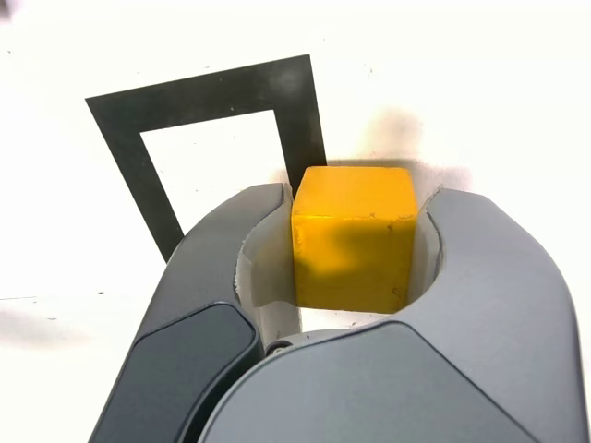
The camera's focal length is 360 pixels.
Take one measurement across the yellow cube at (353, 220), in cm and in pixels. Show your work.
Real size ≈ 5.4 cm
Opposite edges: (347, 310), (357, 166)
Size in pixels = √((357 − 347)² + (310 − 166)²) = 144 px
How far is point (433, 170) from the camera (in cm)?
15.6
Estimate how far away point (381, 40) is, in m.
0.130
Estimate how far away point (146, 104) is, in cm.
15.2
